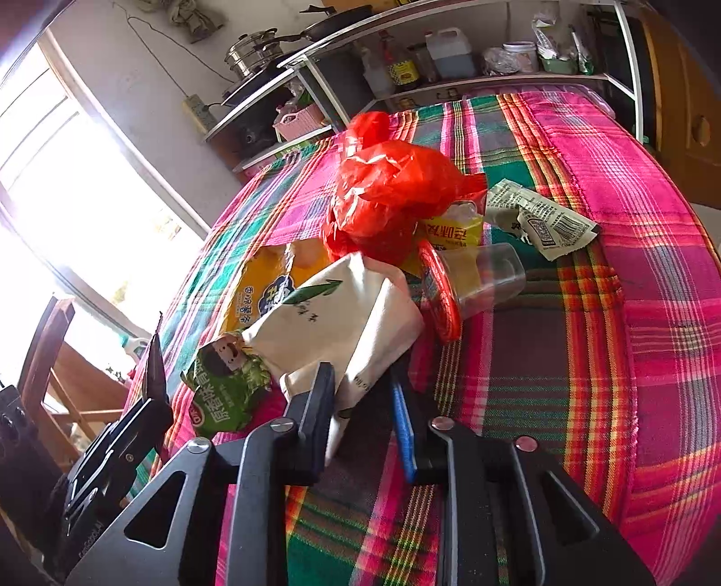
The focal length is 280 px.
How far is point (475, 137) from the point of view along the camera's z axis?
0.22m

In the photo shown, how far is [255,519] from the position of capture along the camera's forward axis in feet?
0.14

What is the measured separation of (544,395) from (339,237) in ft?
0.38

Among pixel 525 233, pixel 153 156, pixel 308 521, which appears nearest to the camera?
pixel 308 521

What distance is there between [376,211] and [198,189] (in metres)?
1.39

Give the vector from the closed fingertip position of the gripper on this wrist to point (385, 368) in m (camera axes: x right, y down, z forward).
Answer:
(0.010, -0.010, -0.018)

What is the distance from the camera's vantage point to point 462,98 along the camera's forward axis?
0.83m

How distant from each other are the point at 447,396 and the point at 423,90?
3.810 ft

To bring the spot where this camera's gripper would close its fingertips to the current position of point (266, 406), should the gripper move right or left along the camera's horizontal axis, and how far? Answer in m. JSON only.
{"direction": "left", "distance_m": 0.057}

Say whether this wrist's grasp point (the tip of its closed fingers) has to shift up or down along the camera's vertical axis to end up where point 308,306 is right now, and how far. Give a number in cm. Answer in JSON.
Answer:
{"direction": "up", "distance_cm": 3.5}

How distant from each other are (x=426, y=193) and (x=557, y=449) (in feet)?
0.37

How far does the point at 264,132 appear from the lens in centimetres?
107.2

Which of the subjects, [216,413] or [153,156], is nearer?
[216,413]

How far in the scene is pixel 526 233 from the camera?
13.2cm

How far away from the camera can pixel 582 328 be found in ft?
0.31

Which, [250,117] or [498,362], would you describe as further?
[250,117]

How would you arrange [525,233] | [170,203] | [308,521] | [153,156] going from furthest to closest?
[170,203] → [153,156] → [525,233] → [308,521]

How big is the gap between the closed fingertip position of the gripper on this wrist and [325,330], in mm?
29

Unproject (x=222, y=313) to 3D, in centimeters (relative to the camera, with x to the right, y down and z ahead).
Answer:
(-12.9, 1.0, 24.1)

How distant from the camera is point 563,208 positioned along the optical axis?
5.11 inches

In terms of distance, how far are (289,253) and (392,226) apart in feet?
0.35

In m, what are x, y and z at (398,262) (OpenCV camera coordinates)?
(0.020, -0.021, 0.140)

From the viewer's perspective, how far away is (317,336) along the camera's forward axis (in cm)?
13.4

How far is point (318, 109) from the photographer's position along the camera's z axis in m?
0.82

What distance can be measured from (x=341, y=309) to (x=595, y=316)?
12.3 cm

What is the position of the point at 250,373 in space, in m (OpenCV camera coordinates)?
(-0.064, 0.042, 0.153)
